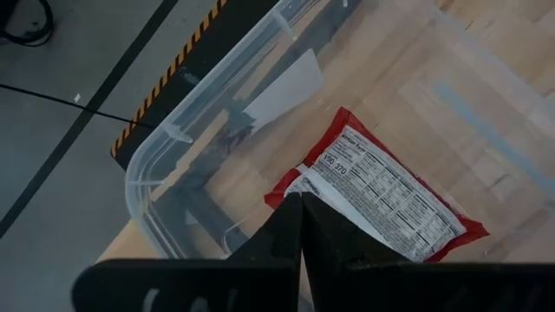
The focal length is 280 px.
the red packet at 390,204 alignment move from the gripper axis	Right by 8 cm; down by 6 cm
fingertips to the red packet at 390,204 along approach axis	11 cm
